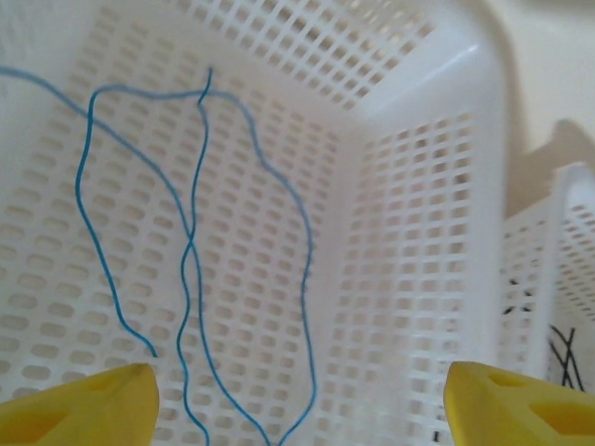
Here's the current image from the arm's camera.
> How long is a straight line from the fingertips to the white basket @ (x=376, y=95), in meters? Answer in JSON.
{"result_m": 0.228}
